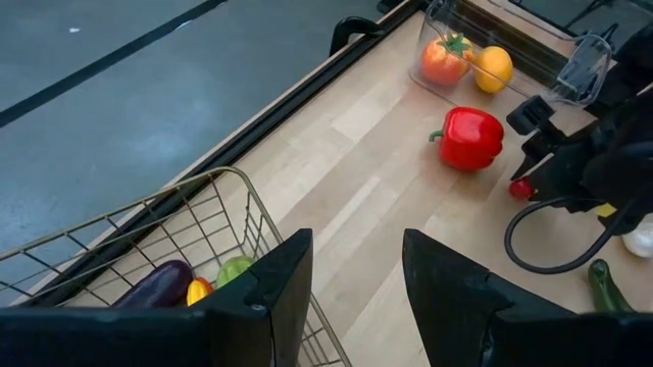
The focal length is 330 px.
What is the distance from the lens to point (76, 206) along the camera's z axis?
1.246m

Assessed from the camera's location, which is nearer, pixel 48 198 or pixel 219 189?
pixel 219 189

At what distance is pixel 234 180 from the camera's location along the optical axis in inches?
16.61

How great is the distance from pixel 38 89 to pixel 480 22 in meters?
1.806

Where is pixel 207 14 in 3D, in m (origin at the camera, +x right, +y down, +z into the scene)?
(-0.670, -0.949, 1.803)

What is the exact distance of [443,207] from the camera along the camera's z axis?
44.1 centimetres

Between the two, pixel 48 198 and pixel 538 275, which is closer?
pixel 538 275

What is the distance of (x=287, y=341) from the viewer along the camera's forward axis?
0.075 m

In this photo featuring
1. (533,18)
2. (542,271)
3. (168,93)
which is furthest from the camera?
(168,93)

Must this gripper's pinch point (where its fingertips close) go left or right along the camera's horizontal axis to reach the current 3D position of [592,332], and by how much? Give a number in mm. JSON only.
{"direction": "right", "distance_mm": 18}

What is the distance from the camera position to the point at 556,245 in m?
0.436

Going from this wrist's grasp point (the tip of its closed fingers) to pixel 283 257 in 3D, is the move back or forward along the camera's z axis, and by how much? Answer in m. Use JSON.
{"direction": "back", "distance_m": 0.027}

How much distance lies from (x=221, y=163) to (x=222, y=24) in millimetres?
1671

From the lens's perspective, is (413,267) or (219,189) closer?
(413,267)

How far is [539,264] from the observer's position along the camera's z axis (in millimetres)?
420

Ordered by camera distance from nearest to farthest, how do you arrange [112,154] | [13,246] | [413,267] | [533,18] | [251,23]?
[413,267] < [533,18] < [13,246] < [112,154] < [251,23]

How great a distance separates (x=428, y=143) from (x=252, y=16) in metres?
1.716

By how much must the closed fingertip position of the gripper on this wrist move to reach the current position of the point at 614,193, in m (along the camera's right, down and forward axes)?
(0.228, -0.014, 0.163)

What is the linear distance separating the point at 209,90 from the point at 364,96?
4.178 feet

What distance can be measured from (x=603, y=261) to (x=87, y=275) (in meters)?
0.590

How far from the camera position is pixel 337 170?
0.447m

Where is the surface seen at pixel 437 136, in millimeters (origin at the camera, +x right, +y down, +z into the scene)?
(153, -73, 470)

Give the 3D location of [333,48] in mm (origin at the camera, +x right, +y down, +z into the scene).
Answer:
(6, -242, 575)

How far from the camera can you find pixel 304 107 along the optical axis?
0.490m

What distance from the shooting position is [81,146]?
1362 millimetres

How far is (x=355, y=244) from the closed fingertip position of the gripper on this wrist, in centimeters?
29.9

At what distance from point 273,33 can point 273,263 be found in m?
1.947
